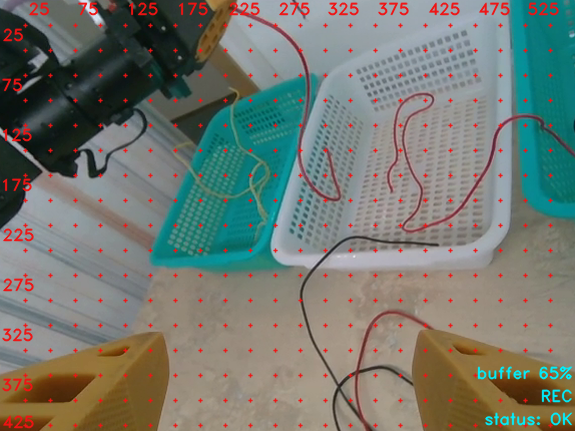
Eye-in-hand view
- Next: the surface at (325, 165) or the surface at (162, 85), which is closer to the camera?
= surface at (162, 85)
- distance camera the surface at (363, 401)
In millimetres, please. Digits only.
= 428
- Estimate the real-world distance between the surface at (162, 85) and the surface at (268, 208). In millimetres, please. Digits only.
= 402
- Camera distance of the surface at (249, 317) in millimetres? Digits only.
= 595
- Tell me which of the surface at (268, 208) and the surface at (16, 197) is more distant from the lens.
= surface at (268, 208)
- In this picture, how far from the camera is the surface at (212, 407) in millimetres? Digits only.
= 546
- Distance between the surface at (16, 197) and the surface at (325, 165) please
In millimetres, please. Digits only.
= 386
